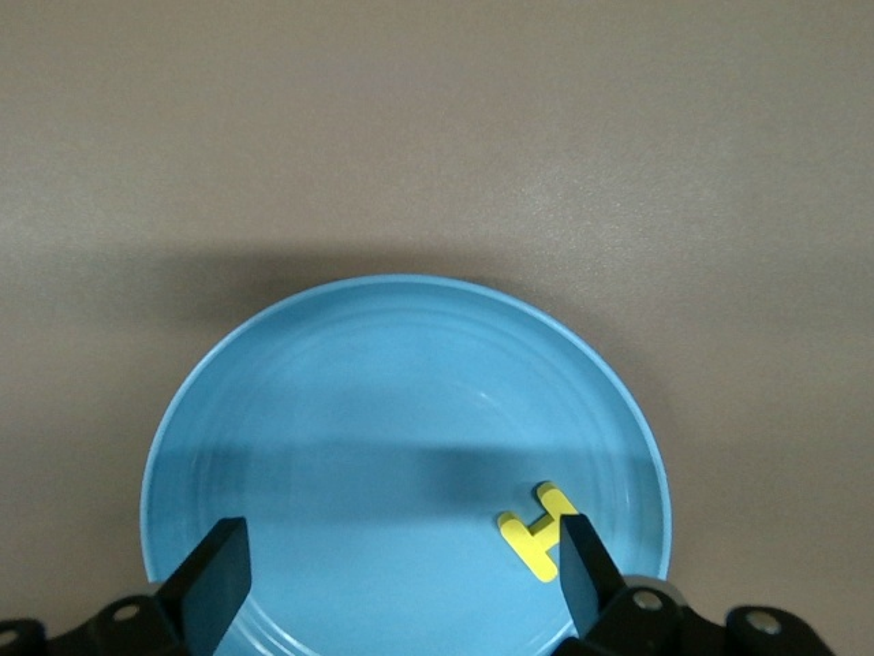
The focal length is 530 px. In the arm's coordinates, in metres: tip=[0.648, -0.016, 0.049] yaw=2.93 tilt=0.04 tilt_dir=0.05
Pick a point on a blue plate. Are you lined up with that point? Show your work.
Blue plate: pixel (384, 413)
Going straight down, the gripper lands at: (416, 463)
Error right in the picture ≈ -0.013 m
Error up in the picture ≈ 0.021 m
Picture right, in the arm's axes = (cos(yaw), sin(yaw)) = (cos(2.93), sin(2.93)) = (-0.978, 0.210)
Picture up, in the arm's axes = (-sin(yaw), cos(yaw)) = (-0.210, -0.978)
Move = error right × picture right + error up × picture up = -0.013 × (-0.978, 0.210) + 0.021 × (-0.210, -0.978) = (0.008, -0.023) m
New position = tip + move = (0.648, -0.016) + (0.008, -0.023) = (0.656, -0.039) m
Distance to move = √(0.008² + (-0.023)²) = 0.024 m
Lined up (within 0.02 m)? 0.024 ≥ 0.02, so no
